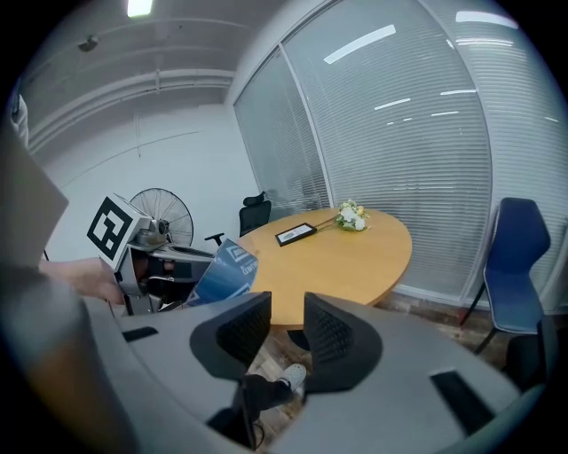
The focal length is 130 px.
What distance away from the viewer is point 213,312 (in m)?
0.065

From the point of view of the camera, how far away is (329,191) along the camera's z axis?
40.30 inches

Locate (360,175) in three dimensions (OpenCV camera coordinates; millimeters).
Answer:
(504, -346, 807)

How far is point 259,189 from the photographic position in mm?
1820

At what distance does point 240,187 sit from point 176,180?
2.725 ft

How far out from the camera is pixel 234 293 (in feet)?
0.376

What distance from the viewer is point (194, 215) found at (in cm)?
149.4

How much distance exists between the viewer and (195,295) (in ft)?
0.336

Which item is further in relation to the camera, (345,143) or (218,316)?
(345,143)

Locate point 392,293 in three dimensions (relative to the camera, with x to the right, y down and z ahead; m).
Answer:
(0.891, 0.561, 0.878)

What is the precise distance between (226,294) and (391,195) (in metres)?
0.964

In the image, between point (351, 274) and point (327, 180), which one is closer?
point (351, 274)

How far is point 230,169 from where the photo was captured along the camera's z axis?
163.5 cm

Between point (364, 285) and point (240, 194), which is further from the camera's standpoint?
point (240, 194)

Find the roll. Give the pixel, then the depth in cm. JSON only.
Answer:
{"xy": [222, 271], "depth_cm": 11.3}

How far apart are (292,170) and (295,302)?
3.938 ft

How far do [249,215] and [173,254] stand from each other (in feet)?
5.158

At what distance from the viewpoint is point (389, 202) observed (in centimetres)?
73.2
